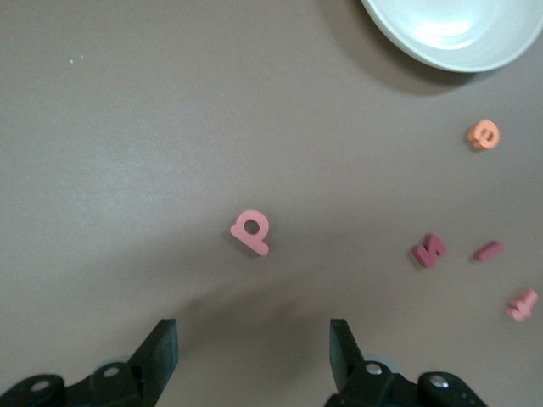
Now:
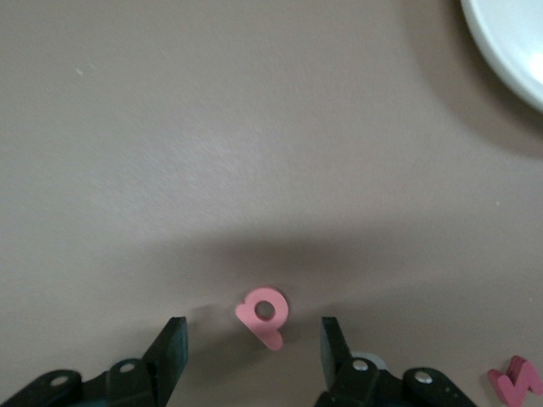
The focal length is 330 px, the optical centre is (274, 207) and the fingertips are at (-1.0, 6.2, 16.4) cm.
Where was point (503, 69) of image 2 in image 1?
[391, 34]
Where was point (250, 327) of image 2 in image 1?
[243, 240]
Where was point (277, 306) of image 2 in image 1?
[261, 223]
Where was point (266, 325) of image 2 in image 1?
[254, 237]
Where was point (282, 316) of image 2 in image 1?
[264, 230]
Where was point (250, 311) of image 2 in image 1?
[241, 228]
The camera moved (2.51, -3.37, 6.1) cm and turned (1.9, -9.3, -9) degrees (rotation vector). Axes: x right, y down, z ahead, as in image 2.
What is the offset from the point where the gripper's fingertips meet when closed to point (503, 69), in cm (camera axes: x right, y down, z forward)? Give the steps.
Match in image 1: (391, 34)
Lens distortion: small
Corrected for the turn = (391, 34) rotated by (-1.9, 9.3, 9) degrees = (480, 60)
Shift in x = 480 - 503 = -23 px
Pixels from centre = 480 - 274 = 206 px
Depth = (focal length * move right - pixels from centre * move ahead) / shift = (330 * 2.51 - 206 * 6.1) / (-23) = (828.3 - 1256.6) / (-23) = -428.3 / (-23) = 18.6 cm
Right of the camera: about 13.1 cm
Down from the camera: about -7.8 cm
From the fingertips = (right, down, depth) - fingertips = (13.1, -7.8, 18.6) - (-1.0, 6.2, 16.4) = (14.1, -14.0, 2.2) cm
Would the fingertips close on that exact spot? no
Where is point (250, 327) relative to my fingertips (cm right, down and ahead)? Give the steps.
Match in image 1: (243, 240)
Lens distortion: small
Corrected for the turn = (243, 240) rotated by (-1.9, 9.3, 9) degrees = (291, 250)
Shift in y = 250 - 327 = -77 px
Pixels from centre = 250 - 207 = 43 px
Depth = (focal length * move down - pixels from centre * move ahead) / shift = (330 * (-3.37) - 43 * 6.1) / (-77) = (-1112.1 - 262.3) / (-77) = -1374.4 / (-77) = 17.8 cm
Right of the camera = (x - centre x) * depth / focal length = (250 - 274) * 17.8 / 330 = -1.3 cm
Down from the camera = (y - centre y) * depth / focal length = (327 - 207) * 17.8 / 330 = 6.5 cm
From the fingertips = (right, down, depth) - fingertips = (-1.3, 6.5, 17.8) - (-1.0, 6.2, 16.4) = (-0.3, 0.3, 1.4) cm
Would the fingertips close on that exact spot? maybe
